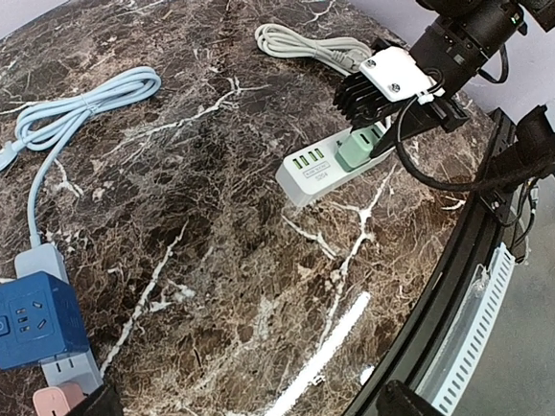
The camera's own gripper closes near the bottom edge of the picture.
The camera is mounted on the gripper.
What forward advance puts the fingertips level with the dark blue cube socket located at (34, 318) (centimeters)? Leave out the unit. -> 8.2
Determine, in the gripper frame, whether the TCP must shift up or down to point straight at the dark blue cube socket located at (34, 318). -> down
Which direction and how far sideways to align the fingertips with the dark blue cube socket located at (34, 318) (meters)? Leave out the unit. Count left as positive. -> +0.146
